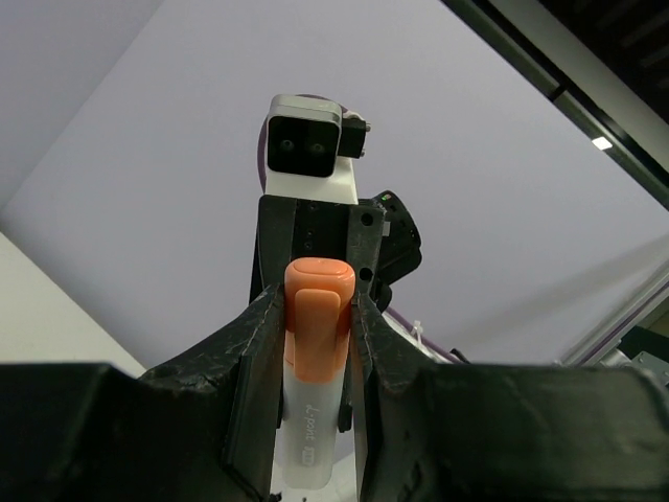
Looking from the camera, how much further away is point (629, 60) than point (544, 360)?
143.3 cm.
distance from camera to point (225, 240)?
79.3 cm.
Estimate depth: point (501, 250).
73.1 cm.
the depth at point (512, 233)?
72.6 cm.
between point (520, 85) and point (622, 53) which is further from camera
Point (622, 53).
